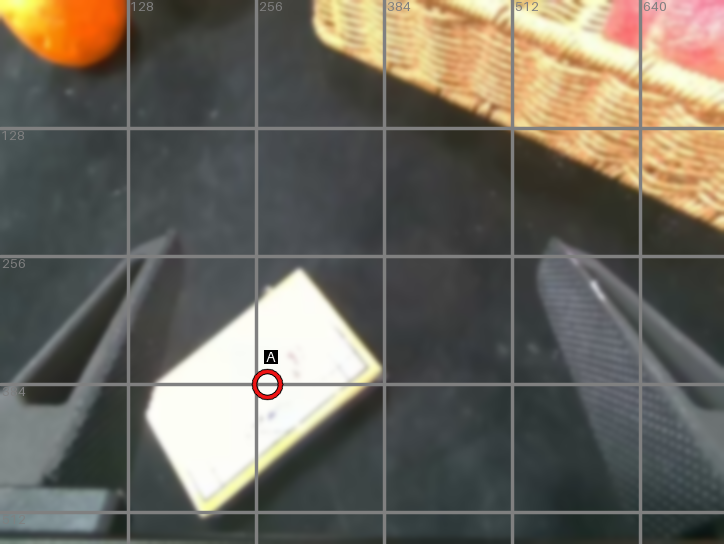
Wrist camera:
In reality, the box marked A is 6.3 cm wide.
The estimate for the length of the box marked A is 9.7 cm.
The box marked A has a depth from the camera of 21.5 cm.
